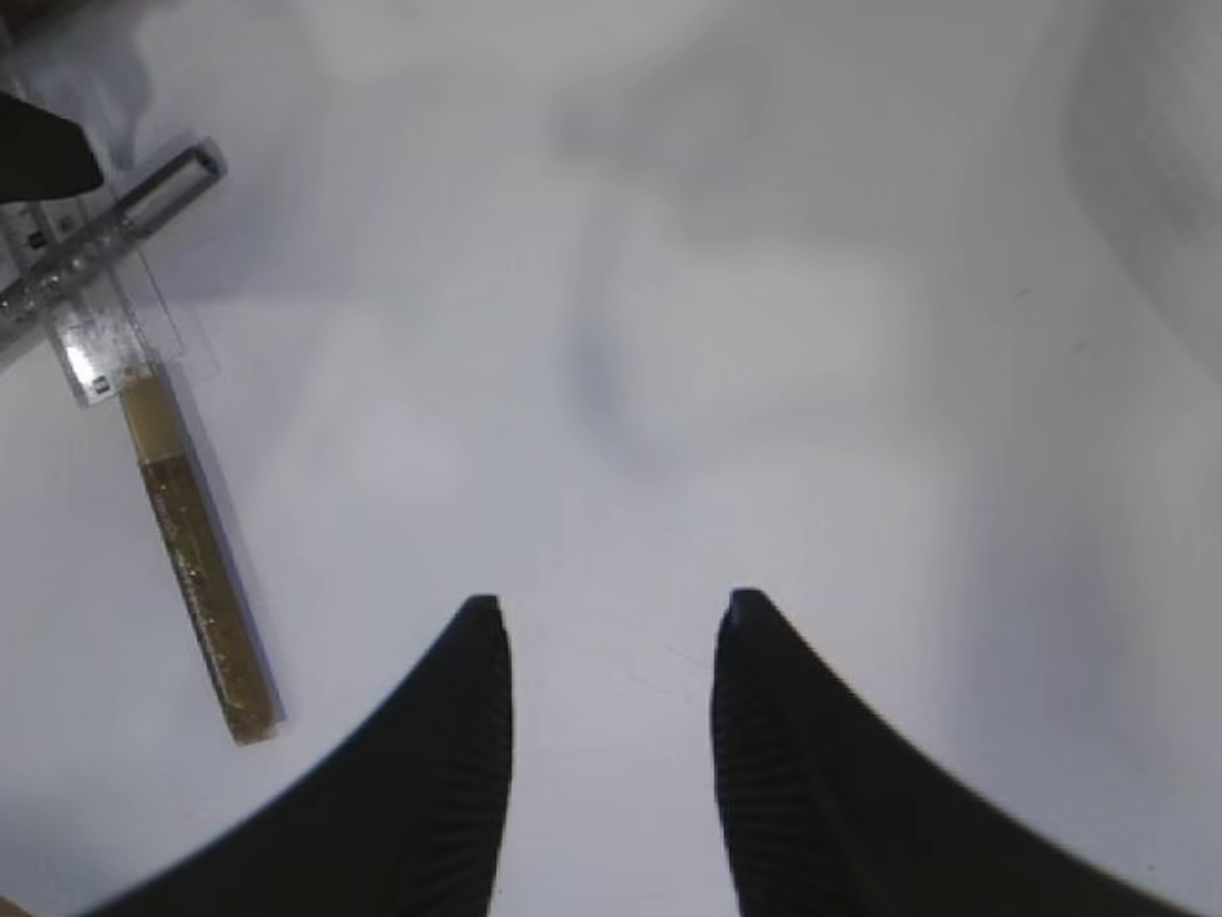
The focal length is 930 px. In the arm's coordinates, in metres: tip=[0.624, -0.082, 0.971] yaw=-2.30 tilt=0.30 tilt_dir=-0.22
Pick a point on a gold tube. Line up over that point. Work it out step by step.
Gold tube: at (201, 575)
Going straight down, the gripper lands at: (680, 412)
Offset right in the image ≈ -0.155 m
Offset up in the image ≈ -0.054 m
Image right, in the arm's axes = (cos(yaw), sin(yaw)) = (cos(-2.30), sin(-2.30)) = (-0.666, -0.746)
Image up, in the arm's axes = (-sin(yaw), cos(yaw)) = (0.746, -0.666)
Move = offset right × image right + offset up × image up = -0.155 × (-0.666, -0.746) + (-0.054) × (0.746, -0.666) = (0.063, 0.152) m
New position = tip + move = (0.624, -0.082) + (0.063, 0.152) = (0.687, 0.070) m
Distance to move = √(0.063² + 0.152²) = 0.165 m
Lined up before the move (within 0.02 m)? 0.165 ≥ 0.02, so no
